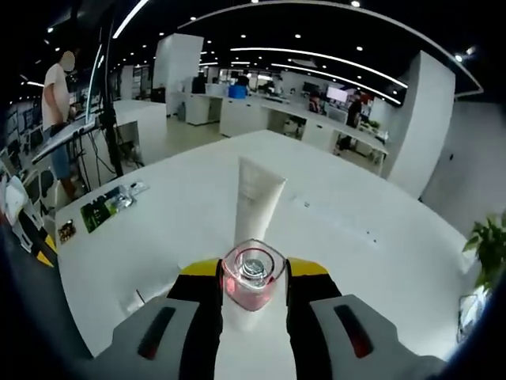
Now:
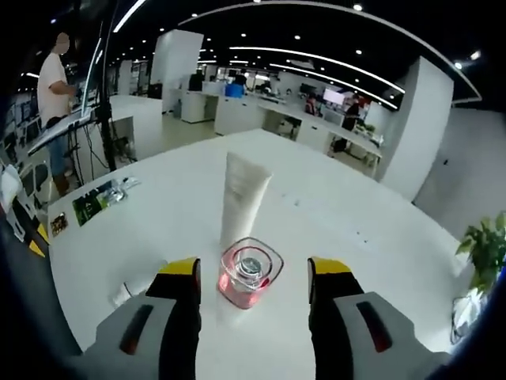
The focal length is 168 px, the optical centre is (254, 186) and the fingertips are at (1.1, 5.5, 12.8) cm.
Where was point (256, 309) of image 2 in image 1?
[268, 310]
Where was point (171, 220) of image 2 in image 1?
[182, 224]
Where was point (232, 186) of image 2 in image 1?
[246, 192]
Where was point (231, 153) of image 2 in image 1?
[242, 159]
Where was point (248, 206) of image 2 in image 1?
[261, 210]
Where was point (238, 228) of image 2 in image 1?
[251, 232]
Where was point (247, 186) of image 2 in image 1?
[260, 191]
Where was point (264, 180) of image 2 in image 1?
[278, 185]
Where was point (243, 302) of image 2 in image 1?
[251, 303]
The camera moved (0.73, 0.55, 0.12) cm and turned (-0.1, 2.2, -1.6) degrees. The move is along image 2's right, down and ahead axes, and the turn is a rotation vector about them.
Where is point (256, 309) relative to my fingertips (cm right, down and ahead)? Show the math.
Same point in image 1: (268, 310)
Lens distortion: too large to triangulate
Estimated depth ≈ 20.2 cm
Right of the camera ≈ 0.3 cm
Down from the camera ≈ 18.5 cm
Offset = (right, down, depth) - fingertips = (0.3, 18.5, 20.2) - (1.1, 5.5, 12.8) = (-0.8, 13.0, 7.4) cm
Between the fingers? no
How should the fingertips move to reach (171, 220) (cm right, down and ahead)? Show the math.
Same point in image 1: (182, 224)
Lens distortion: small
Corrected for the turn = (182, 224) rotated by (0.1, -2.2, 1.6) degrees = (173, 222)
Shift in x = 173 - 171 = 2 px, too small to triangulate
Estimated depth ≈ 31.2 cm
Right of the camera ≈ -17.0 cm
Down from the camera ≈ 7.0 cm
Offset = (right, down, depth) - fingertips = (-17.0, 7.0, 31.2) - (1.1, 5.5, 12.8) = (-18.1, 1.5, 18.4) cm
Between the fingers? no
